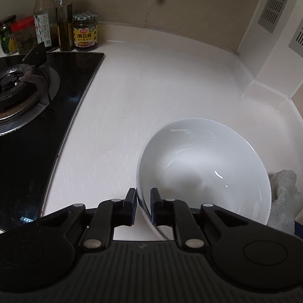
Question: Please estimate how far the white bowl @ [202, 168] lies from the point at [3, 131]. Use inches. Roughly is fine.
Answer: 12 in

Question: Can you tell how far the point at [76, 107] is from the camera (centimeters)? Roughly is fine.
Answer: 27 cm

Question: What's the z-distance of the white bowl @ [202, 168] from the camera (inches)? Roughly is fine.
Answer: 9 in

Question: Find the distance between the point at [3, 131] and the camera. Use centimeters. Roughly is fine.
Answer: 21 cm

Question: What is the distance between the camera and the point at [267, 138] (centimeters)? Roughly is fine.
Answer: 33 cm

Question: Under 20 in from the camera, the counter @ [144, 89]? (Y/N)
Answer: Y

